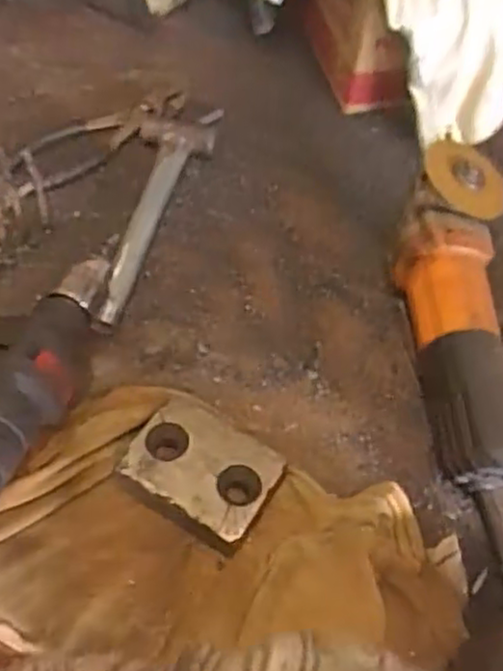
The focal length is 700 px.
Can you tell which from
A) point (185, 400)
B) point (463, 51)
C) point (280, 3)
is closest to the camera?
point (185, 400)

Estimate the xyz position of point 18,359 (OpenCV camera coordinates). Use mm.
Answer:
(-156, 16, 467)

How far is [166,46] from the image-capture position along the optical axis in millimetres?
734

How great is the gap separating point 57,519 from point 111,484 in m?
0.04

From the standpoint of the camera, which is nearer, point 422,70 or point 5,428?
point 5,428

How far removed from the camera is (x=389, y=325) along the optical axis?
0.59 metres

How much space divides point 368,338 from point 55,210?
0.29 meters

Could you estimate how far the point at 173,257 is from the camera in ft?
2.02

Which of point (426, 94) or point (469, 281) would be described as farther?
point (426, 94)

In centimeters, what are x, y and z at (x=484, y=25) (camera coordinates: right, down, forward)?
(18.9, -25.3, 57.5)

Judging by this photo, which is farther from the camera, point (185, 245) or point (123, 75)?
point (123, 75)

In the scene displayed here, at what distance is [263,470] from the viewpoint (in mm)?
482

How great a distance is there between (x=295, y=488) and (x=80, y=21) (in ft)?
1.78

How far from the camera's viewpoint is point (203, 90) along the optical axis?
702 millimetres

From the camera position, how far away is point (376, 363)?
0.57 meters

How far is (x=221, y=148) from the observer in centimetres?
66.3

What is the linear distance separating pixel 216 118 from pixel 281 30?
0.465ft

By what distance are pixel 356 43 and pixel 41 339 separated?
14.85 inches

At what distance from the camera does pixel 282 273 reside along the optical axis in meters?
0.61

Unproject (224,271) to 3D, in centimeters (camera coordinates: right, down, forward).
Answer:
(-2.4, -5.5, 60.2)

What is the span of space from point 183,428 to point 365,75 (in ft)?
1.32

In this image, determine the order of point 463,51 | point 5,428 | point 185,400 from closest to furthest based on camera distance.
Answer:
point 5,428, point 185,400, point 463,51

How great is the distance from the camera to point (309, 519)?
0.48 meters
